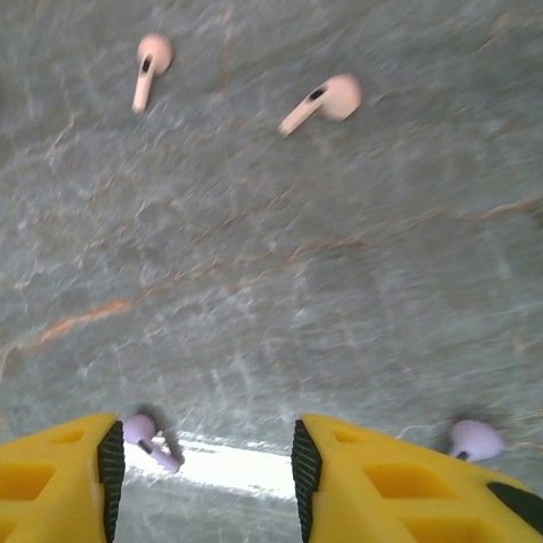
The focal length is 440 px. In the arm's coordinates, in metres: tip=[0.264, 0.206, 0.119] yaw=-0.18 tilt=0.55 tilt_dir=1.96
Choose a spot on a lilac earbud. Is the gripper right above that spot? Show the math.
Lilac earbud: pixel (144, 434)
Spot straight below the gripper: (284, 348)
Offset right in the picture ≈ -0.063 m
Offset up in the picture ≈ -0.042 m
Picture right, in the arm's axes = (cos(yaw), sin(yaw)) = (cos(-0.18), sin(-0.18)) = (0.984, -0.179)
Picture up, in the arm's axes = (-sin(yaw), cos(yaw)) = (0.179, 0.984)
Move = offset right × picture right + offset up × picture up = -0.063 × (0.984, -0.179) + (-0.042) × (0.179, 0.984) = (-0.070, -0.030) m
Target = tip + move = (0.264, 0.206) + (-0.070, -0.030) = (0.194, 0.176) m
Distance to move = √((-0.070)² + (-0.030)²) = 0.076 m
Lined up (within 0.02 m)? 0.076 ≥ 0.02, so no
